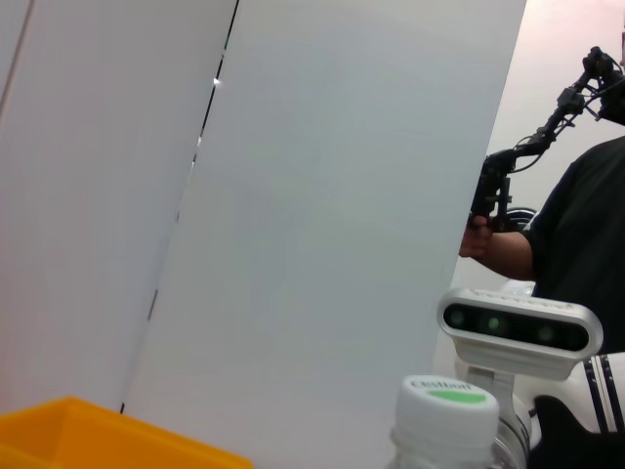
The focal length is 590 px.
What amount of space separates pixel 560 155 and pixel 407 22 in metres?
1.785

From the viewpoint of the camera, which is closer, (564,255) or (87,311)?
(87,311)

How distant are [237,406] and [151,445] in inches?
12.39

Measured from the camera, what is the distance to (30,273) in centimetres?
54.6

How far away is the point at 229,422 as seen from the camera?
0.830 metres

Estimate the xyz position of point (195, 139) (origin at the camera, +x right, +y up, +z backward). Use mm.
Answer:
(-155, 138, -842)

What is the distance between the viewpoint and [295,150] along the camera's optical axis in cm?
84.6

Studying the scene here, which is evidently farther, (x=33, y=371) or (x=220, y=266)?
(x=220, y=266)

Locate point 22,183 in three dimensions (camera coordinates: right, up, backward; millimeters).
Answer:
(-237, 45, -504)

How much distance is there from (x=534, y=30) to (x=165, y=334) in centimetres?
231.3

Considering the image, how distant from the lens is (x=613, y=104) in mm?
1390

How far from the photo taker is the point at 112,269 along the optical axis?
2.300ft

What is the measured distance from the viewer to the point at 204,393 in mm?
834

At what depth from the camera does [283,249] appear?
83.8cm

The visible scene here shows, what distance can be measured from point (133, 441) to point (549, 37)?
2.561 metres

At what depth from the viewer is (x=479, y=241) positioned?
1.061 metres

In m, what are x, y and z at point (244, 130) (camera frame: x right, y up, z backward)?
(-0.087, 0.152, -0.851)

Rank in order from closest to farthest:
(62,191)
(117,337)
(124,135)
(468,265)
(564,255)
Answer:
(62,191)
(124,135)
(117,337)
(564,255)
(468,265)

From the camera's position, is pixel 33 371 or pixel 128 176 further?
pixel 128 176

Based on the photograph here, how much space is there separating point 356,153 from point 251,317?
27.4 cm

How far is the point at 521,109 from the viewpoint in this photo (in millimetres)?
2534

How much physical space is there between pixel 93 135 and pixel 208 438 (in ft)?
1.499

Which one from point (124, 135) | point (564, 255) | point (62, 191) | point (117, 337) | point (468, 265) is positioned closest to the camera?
point (62, 191)
